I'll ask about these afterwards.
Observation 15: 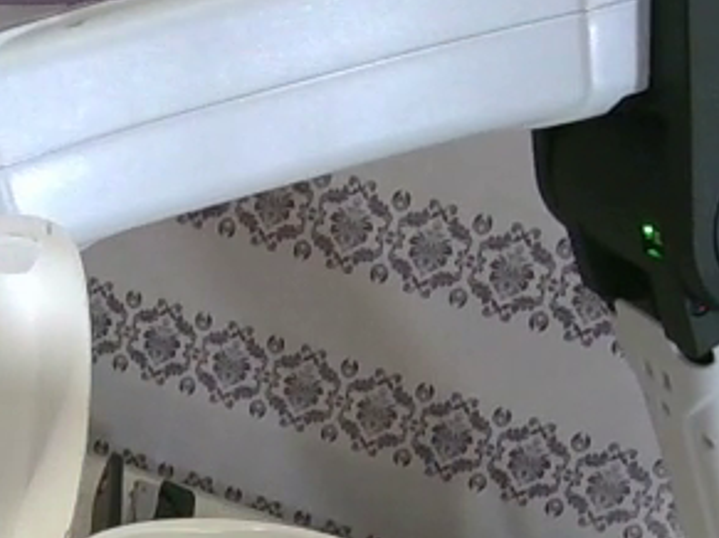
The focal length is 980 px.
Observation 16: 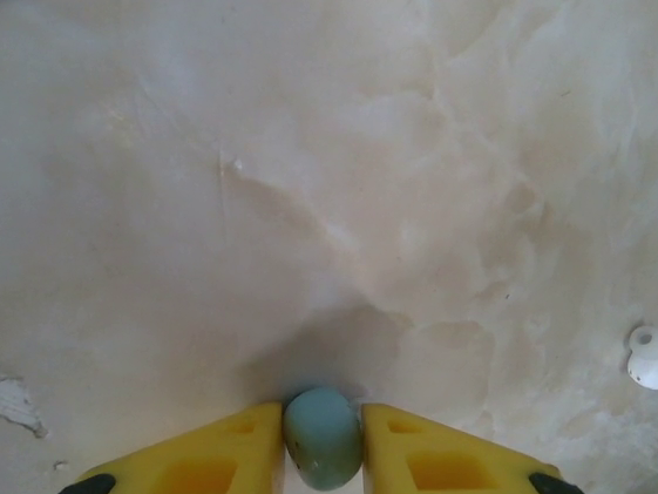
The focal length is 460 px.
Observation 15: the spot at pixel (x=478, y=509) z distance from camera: 75.3 cm
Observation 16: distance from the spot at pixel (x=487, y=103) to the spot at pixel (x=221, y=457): 7.7 cm
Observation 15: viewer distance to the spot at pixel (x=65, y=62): 22.7 cm
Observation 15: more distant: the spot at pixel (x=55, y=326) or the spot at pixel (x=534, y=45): the spot at pixel (x=534, y=45)
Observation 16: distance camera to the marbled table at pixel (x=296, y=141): 7.0 cm
